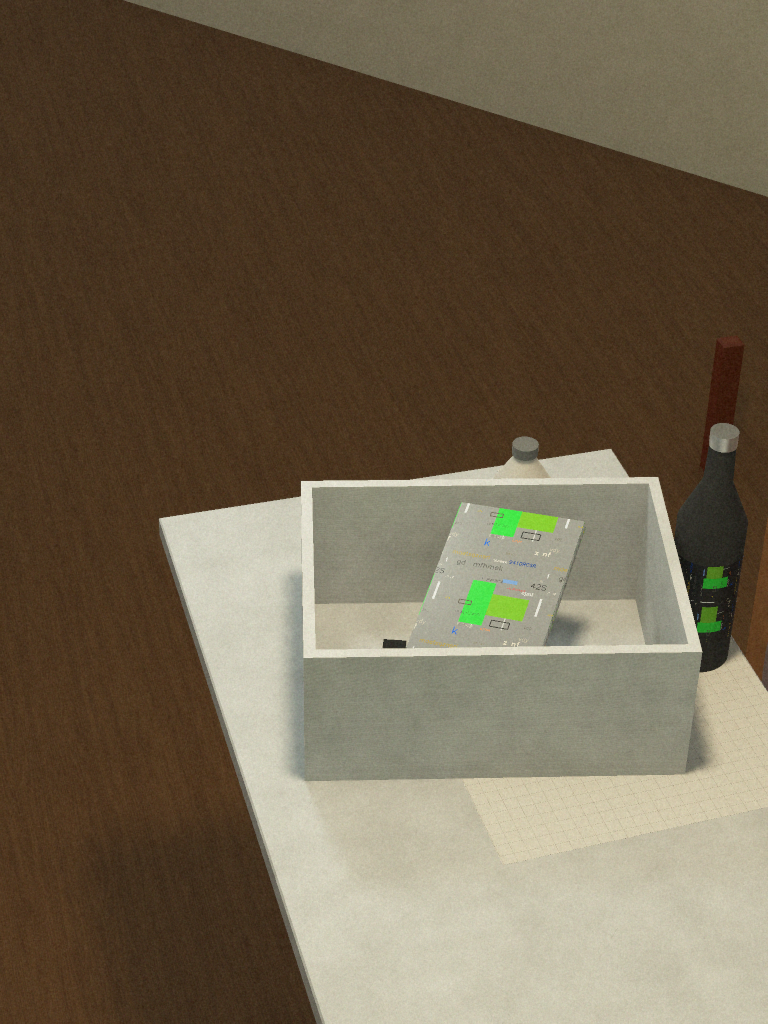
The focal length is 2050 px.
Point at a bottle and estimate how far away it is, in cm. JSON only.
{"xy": [713, 546], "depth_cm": 218.1}
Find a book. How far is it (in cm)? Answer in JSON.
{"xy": [498, 580], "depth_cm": 219.0}
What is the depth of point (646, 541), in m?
2.304
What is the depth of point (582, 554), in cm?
234.1
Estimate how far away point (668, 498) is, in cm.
412.1
